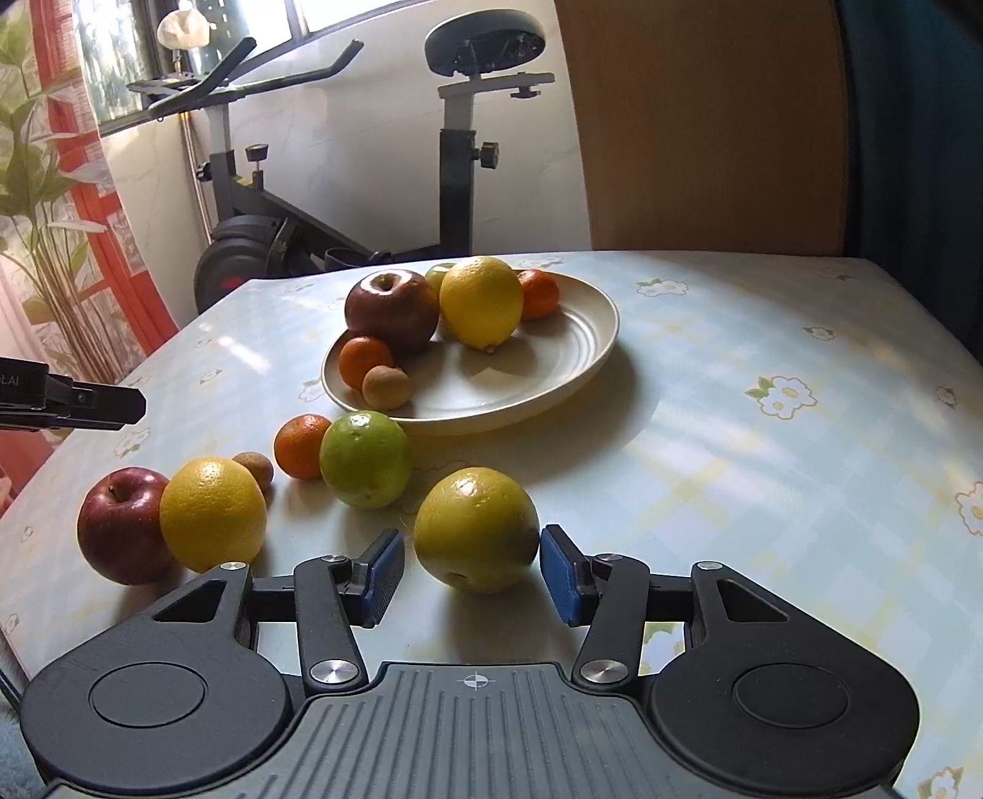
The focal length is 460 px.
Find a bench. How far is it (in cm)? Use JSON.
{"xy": [767, 466], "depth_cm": 18.7}
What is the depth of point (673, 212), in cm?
42.2
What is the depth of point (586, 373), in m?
0.23
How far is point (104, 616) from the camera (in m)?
0.19
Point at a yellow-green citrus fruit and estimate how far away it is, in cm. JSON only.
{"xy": [473, 528], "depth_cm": 13.2}
